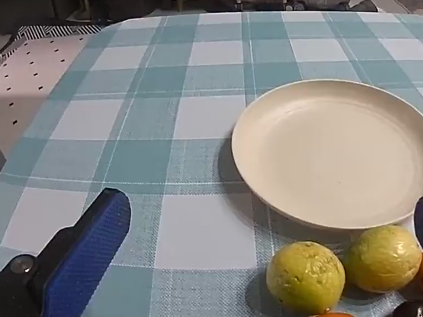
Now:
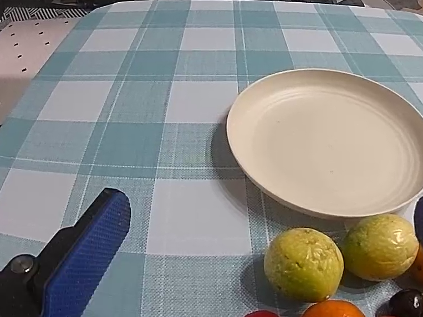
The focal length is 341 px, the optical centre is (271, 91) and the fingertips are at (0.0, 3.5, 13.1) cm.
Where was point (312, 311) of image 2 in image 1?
out of view
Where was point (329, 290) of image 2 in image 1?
[329, 303]
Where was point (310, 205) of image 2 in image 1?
[314, 219]
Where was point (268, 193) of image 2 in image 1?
[272, 207]
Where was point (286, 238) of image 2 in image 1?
[287, 252]
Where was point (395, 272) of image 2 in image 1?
[397, 284]
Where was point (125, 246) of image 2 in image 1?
[132, 258]
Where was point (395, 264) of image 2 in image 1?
[397, 275]
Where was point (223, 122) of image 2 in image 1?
[229, 137]
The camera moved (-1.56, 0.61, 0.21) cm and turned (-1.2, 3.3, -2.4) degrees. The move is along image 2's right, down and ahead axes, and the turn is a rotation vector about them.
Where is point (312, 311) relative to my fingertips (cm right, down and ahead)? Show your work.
In image 1: out of view, so can't triangulate
Estimated depth ≈ 17.5 cm
Right of the camera ≈ 2.5 cm
Down from the camera ≈ 13.3 cm
Offset = (right, down, depth) − fingertips = (2.5, 13.3, 17.5) − (0.0, 3.5, 13.1) = (2.5, 9.8, 4.4) cm
If I closed now, would that point be between the fingertips? no
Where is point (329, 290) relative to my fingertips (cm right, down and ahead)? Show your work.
In image 1: (329, 303)
Lens distortion: noticeable, but triangulation still works here
Corrected for the turn = (329, 303) rotated by (1.2, -3.3, 2.4) degrees = (300, 294)
Shift in x = 300 − 329 = -29 px
Pixels from centre = 300 − 271 = 29 px
Depth = (focal length × move right − pixels from centre × move ahead) ÷ shift = (341 × (-1.56) − 29 × 0.21) ÷ (-29) = (-531.96 − 6.09) ÷ (-29) = -538.05 ÷ (-29) = 18.6 cm
Right of the camera ≈ 3.7 cm
Down from the camera ≈ 12.5 cm
Offset = (right, down, depth) − fingertips = (3.7, 12.5, 18.6) − (0.0, 3.5, 13.1) = (3.7, 9.0, 5.5) cm
If I closed now, would that point be between the fingertips? no
